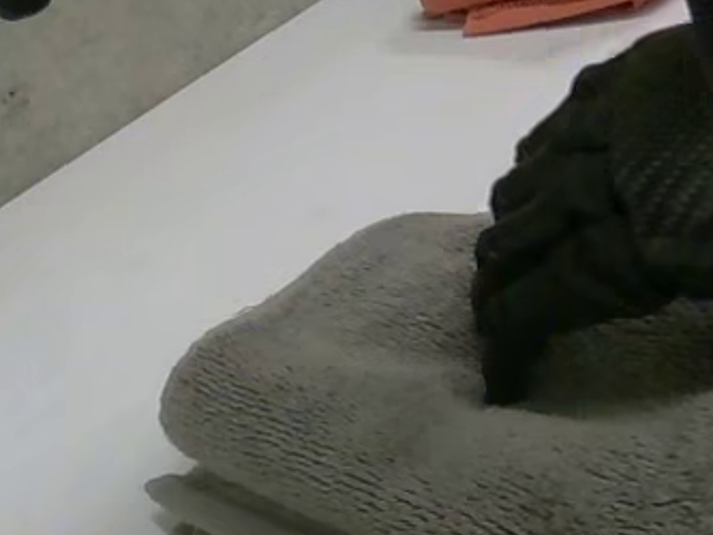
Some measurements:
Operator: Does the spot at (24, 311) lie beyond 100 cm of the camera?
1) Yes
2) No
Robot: 2) No
